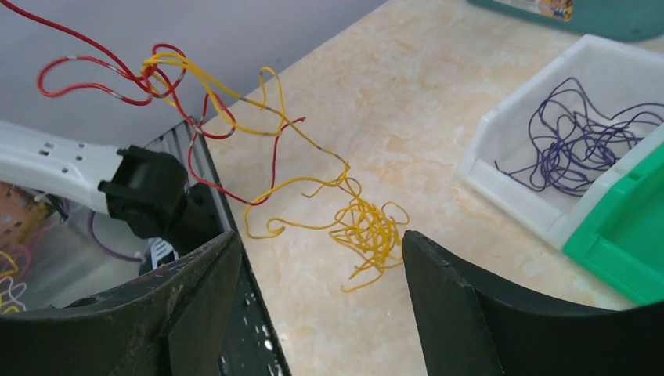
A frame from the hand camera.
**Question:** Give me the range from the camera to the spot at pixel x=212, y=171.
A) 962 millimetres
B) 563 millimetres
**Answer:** B)

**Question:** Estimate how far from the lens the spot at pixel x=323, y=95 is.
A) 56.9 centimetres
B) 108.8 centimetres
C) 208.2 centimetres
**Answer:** A)

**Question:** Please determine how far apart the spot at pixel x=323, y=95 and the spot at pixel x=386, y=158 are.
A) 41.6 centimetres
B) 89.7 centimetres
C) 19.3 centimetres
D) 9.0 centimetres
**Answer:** C)

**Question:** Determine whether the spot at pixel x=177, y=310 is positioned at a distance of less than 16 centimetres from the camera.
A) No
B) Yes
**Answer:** B)

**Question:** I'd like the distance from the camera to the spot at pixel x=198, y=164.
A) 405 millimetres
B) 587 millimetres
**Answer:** B)

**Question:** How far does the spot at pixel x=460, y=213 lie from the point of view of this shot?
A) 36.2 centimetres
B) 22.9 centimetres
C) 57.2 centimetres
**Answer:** A)

